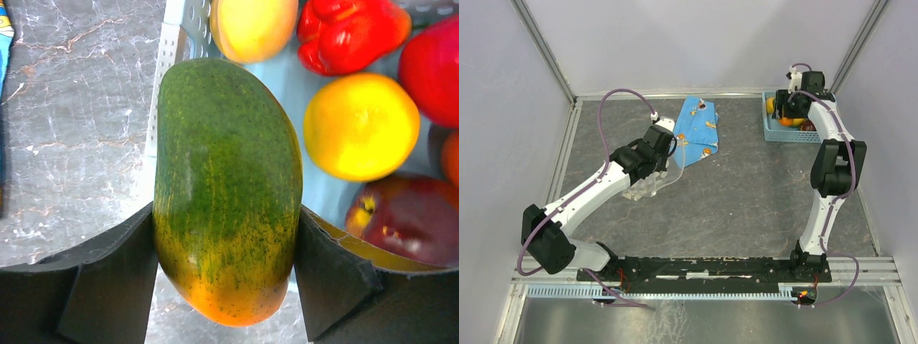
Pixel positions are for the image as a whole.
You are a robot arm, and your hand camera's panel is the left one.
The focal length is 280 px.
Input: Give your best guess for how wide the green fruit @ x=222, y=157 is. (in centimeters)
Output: 5.9 cm or so.
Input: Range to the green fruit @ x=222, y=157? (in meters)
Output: That's 0.097 m.
